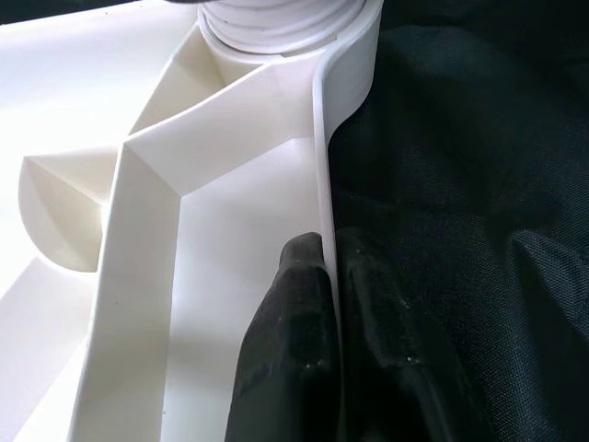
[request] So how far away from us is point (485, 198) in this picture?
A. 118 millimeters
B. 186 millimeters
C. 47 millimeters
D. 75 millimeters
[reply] A. 118 millimeters
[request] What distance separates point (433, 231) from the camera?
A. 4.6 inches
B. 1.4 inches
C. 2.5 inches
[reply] A. 4.6 inches
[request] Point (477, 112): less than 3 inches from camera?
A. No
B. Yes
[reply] A. No
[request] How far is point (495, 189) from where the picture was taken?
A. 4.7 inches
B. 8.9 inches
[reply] A. 4.7 inches
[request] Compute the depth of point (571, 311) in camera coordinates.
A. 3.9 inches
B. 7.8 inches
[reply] A. 3.9 inches
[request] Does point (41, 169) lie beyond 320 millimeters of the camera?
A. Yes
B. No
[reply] B. No
